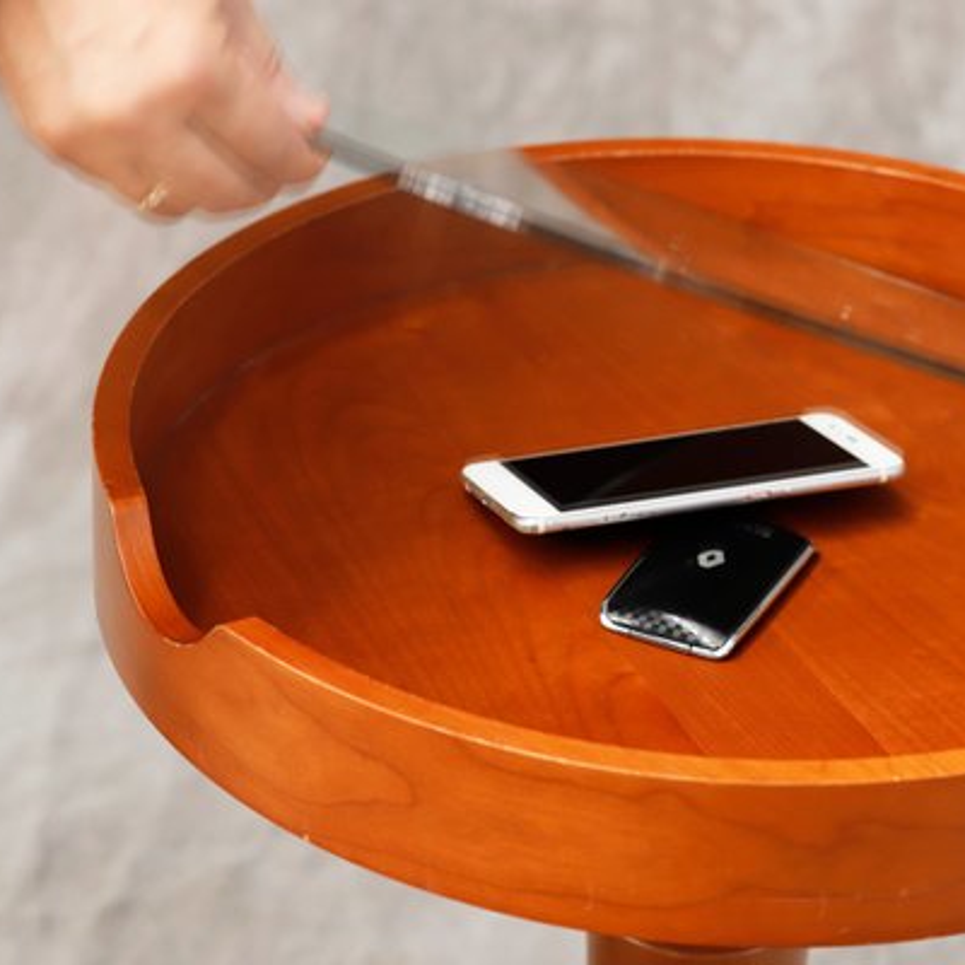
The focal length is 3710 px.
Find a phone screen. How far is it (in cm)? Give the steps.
Pixel: (681, 464)
Opposite edges: (515, 474), (855, 457)
Span in pixels = √((855 - 515)² + (474 - 457)²) = 340 px
Real span ≈ 11.1 cm
Distance = focal length × real span / span in pixels = 3710 × 11.1 / 340 = 121.1 cm
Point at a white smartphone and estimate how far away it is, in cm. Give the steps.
Pixel: (681, 474)
Opposite edges: (474, 493), (893, 449)
Span in pixels = √((893 - 474)² + (493 - 449)²) = 421 px
Real span ≈ 13.6 cm
Distance = focal length × real span / span in pixels = 3710 × 13.6 / 421 = 119.8 cm
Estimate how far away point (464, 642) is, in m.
1.14
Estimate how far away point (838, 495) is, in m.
1.23
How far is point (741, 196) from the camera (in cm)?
137.4
